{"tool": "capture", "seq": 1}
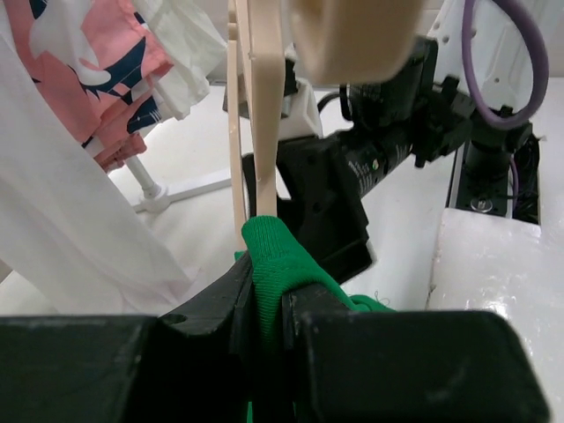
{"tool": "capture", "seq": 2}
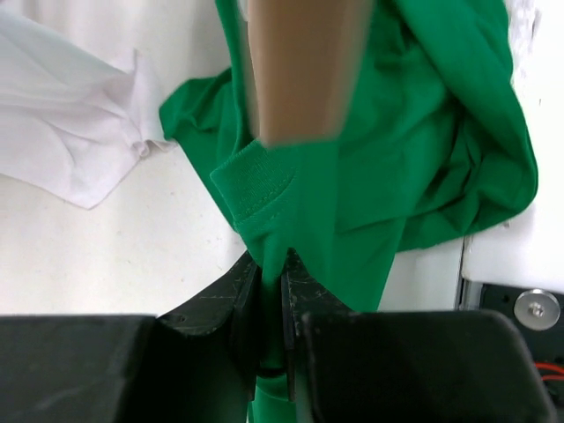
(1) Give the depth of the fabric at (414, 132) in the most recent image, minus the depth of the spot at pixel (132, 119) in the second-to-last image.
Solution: -92 millimeters.
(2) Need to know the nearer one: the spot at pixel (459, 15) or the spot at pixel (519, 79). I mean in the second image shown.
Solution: The spot at pixel (459, 15).
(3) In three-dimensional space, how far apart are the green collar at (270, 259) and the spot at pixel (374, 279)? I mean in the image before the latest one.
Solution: 418 millimeters.
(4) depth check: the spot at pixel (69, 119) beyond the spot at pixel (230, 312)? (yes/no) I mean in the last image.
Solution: Yes.
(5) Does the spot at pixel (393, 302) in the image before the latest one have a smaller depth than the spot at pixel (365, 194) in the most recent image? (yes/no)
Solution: No.
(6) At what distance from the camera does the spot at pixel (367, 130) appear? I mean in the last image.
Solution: 254 millimeters.
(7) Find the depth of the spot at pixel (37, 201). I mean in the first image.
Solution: 372 millimeters.
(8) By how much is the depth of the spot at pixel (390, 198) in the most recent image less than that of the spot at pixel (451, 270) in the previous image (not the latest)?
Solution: 216 millimeters.
